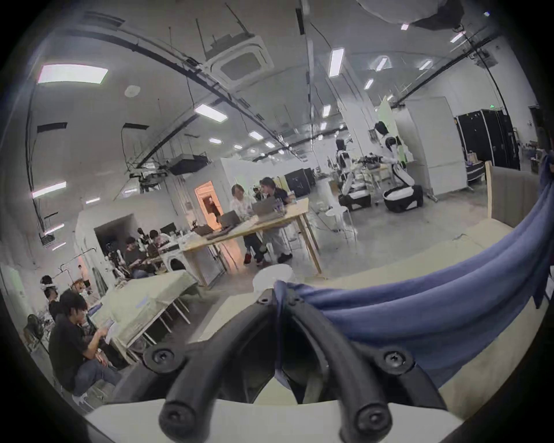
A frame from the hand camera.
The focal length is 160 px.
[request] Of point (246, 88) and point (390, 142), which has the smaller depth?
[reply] Point (390, 142), by the look of it.
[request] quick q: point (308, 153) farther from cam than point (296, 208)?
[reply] Yes
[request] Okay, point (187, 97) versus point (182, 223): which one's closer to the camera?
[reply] The nearer one is point (187, 97).
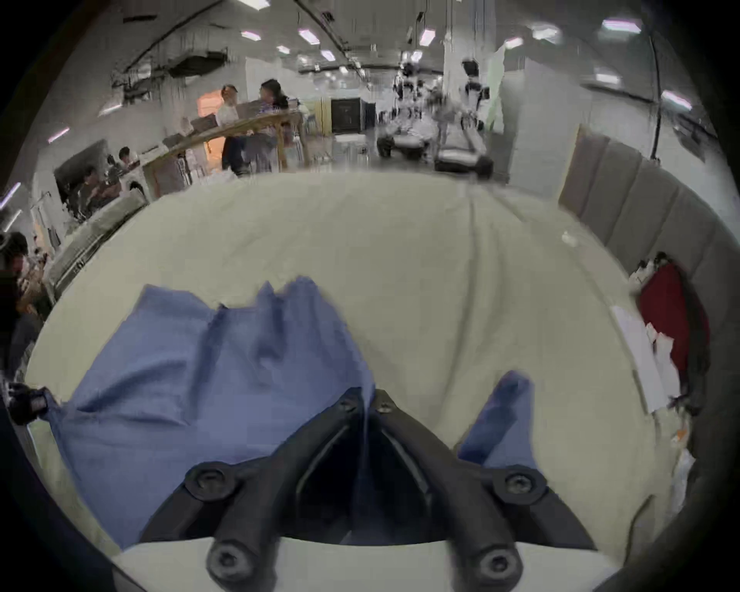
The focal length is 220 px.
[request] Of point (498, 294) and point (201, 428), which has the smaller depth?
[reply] Point (201, 428), by the look of it.
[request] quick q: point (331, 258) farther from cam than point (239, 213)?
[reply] No
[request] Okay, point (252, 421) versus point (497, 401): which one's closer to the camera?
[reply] The nearer one is point (252, 421).
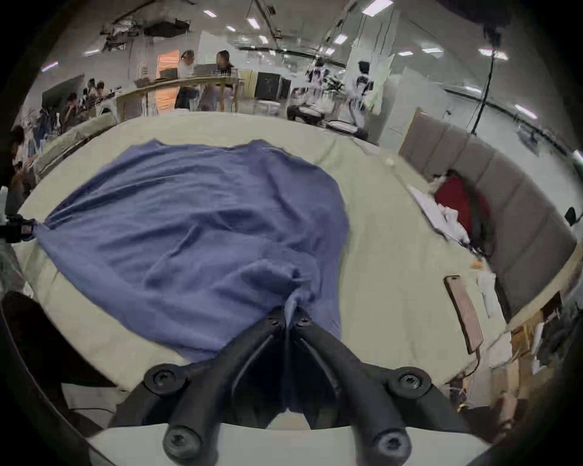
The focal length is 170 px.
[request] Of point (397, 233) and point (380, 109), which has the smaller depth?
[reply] Point (397, 233), by the look of it.
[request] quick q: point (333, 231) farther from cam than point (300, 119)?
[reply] No
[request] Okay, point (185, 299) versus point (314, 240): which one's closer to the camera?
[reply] The nearer one is point (185, 299).
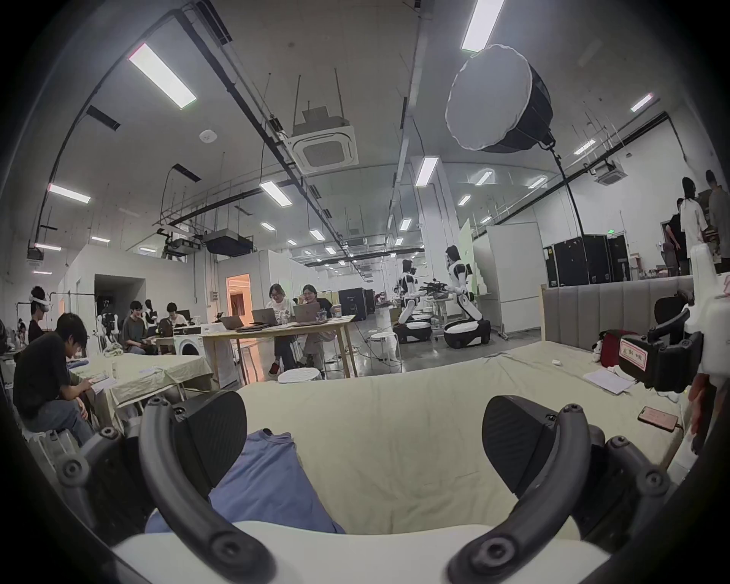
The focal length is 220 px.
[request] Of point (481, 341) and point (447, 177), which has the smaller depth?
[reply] Point (481, 341), by the look of it.
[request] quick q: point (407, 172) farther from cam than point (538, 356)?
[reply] Yes
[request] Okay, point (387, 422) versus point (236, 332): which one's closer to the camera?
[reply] The nearer one is point (387, 422).
